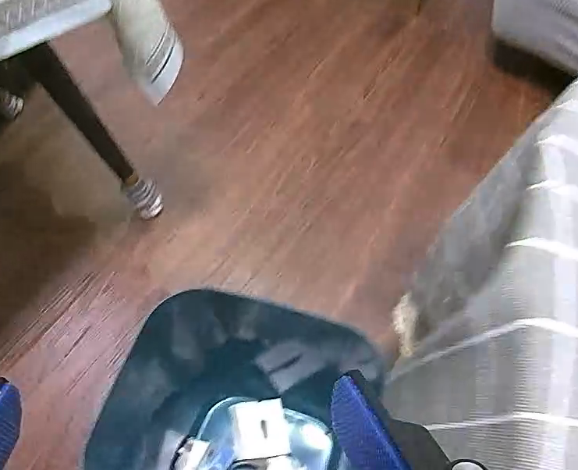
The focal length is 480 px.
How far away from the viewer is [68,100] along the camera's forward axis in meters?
0.600

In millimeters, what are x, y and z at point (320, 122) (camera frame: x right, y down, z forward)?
(69, -228, 969)

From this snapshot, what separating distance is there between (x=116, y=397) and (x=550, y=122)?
15.16 inches

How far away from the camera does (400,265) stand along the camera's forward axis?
0.777m

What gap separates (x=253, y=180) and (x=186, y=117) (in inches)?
9.35

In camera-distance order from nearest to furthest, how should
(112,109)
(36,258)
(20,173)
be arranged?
(36,258) < (20,173) < (112,109)

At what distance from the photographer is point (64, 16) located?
0.410 metres

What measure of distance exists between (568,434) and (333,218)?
2.317 feet

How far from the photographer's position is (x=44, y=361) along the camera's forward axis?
67.4 centimetres

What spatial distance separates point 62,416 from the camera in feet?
2.046

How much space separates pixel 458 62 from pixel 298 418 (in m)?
0.924

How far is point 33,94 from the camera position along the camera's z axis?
1072 millimetres

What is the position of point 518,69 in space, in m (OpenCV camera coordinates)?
(0.614, -0.417, 1.090)

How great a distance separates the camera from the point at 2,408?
8.7 centimetres

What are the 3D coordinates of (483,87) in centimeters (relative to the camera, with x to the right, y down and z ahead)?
(47.8, -34.4, 104.3)

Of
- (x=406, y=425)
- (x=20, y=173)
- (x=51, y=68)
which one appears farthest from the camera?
(x=20, y=173)

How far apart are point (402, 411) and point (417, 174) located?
701 mm

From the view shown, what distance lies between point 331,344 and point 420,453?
1.179 feet

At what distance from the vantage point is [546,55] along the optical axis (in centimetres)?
93.8

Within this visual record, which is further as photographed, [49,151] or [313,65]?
[313,65]

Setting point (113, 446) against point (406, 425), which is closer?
point (406, 425)

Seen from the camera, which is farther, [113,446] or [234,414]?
[234,414]

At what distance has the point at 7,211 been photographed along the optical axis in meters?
0.850
